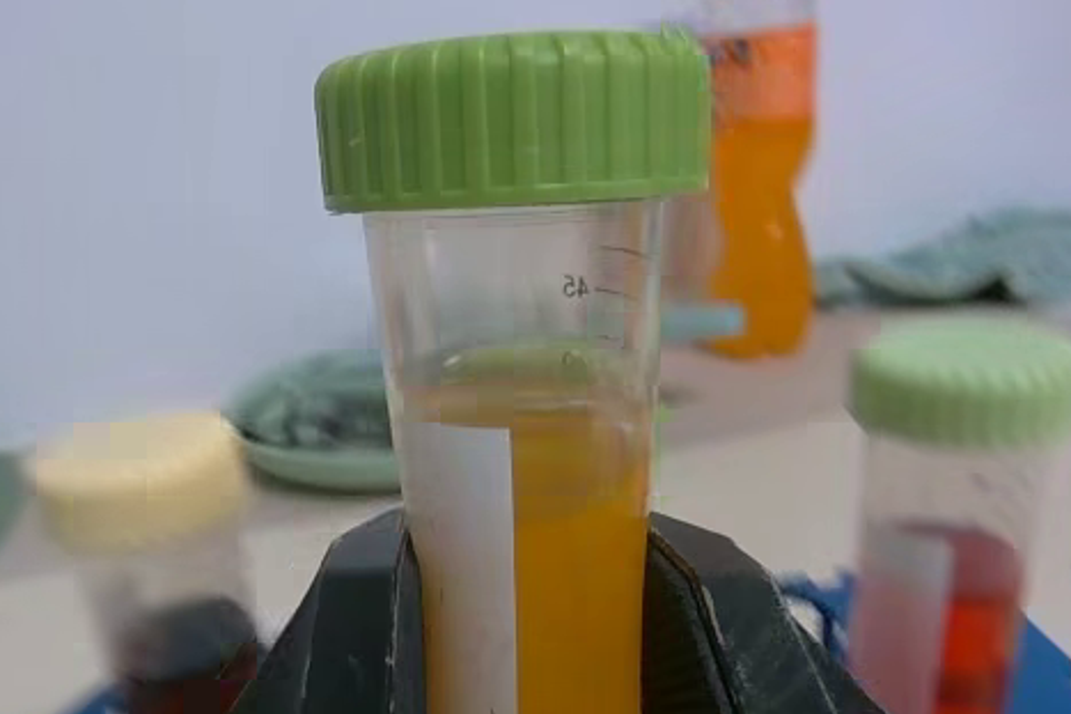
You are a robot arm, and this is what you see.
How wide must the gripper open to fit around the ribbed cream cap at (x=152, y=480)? Somewhere near 3.0 centimetres.
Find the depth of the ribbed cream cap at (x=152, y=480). It's roughly 13.5 centimetres from the lens.
